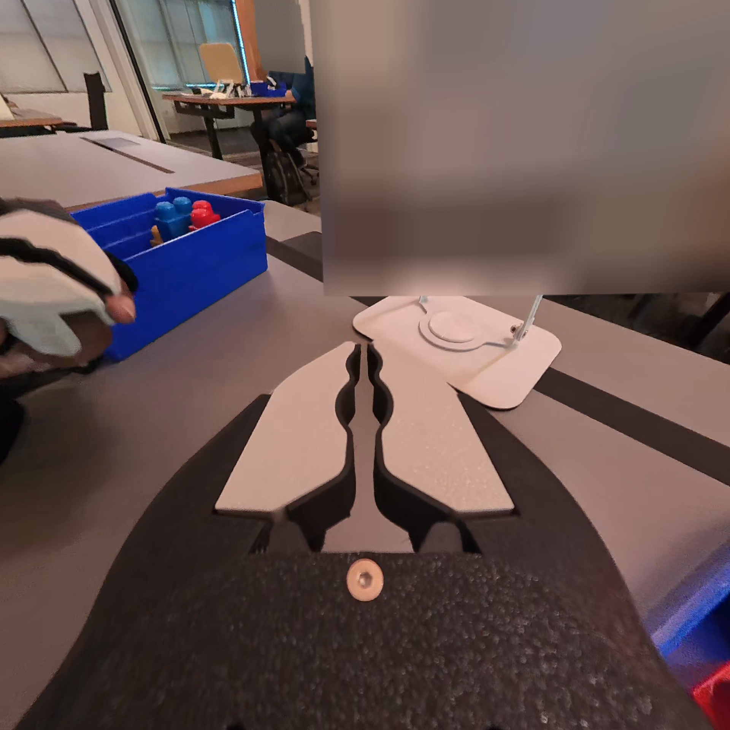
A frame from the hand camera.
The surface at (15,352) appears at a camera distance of 181 millimetres.
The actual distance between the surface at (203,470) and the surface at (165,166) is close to 1077 millimetres.
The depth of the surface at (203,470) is 72 millimetres.
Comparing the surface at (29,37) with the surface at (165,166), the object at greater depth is the surface at (29,37).
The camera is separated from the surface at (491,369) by 339 millimetres.
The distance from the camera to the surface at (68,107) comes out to 4939 millimetres.
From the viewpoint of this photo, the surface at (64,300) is 134 millimetres away.
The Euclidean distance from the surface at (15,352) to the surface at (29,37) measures 7820 millimetres.
